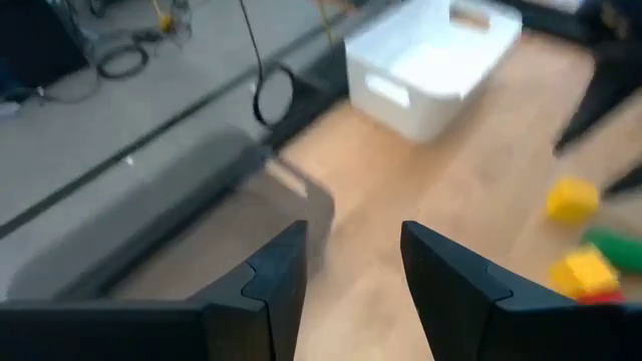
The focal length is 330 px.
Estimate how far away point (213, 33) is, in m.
2.14
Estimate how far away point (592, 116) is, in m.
0.23
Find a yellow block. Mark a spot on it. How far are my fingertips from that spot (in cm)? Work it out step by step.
Where the fingertips would meet: at (353, 240), depth ~ 11.0 cm
Yellow block: at (572, 197), depth ~ 29.9 cm
Ahead = object depth - fingertip depth = 29.9 - 11.0 = 18.9 cm
Right of the fingertips ~ 22.1 cm
Down from the fingertips ~ -0.7 cm
Straight-line distance = sqrt(ahead**2 + right**2 + down**2) = sqrt(18.9**2 + 22.1**2 + (-0.7)**2) = 29.1 cm
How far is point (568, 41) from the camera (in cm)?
49.6
